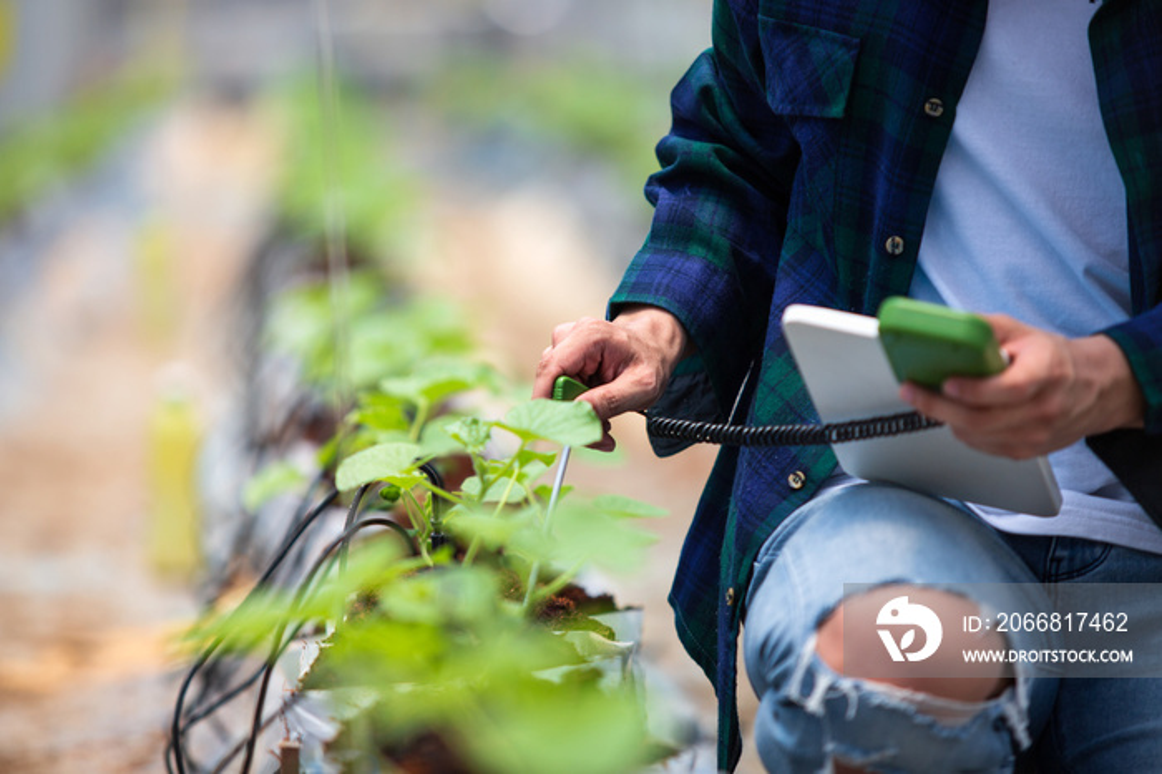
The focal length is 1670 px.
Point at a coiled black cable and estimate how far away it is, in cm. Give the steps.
Location: (787, 432)
Endpoints: (648, 432), (940, 422)
Apparent span = sqrt((940 - 648)^2 + (432 - 422)^2) = 292 px
True span ≈ 19.5 cm
Distance = focal length * true span / apparent span = 1670 * 19.5 / 292 = 111.5 cm
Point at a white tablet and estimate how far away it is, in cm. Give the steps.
Location: (877, 394)
Endpoints: (784, 328), (1056, 514)
Apparent span = sqrt((1056 - 784)^2 + (514 - 328)^2) = 330 px
True span ≈ 20.7 cm
Distance = focal length * true span / apparent span = 1670 * 20.7 / 330 = 104.8 cm
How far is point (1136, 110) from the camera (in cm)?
107.2
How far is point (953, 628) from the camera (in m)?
1.01
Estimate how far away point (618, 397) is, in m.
1.18
